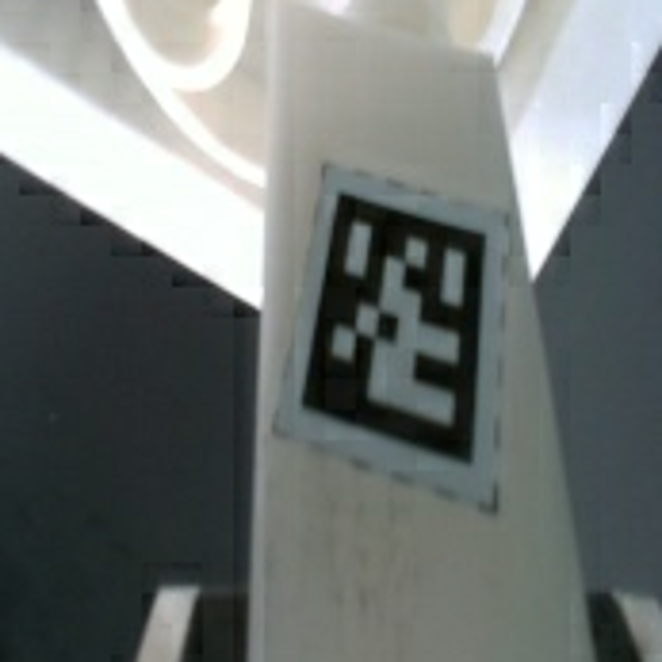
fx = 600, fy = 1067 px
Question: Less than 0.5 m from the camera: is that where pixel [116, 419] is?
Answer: Yep

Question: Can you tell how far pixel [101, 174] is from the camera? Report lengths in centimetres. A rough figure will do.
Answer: 16 cm

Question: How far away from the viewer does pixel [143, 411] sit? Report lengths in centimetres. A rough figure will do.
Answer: 25 cm

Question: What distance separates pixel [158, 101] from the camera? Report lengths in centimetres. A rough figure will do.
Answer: 16 cm

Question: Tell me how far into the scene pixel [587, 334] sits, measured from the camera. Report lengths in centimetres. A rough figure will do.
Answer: 21 cm

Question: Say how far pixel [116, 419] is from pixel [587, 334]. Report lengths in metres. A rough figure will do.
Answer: 0.18 m

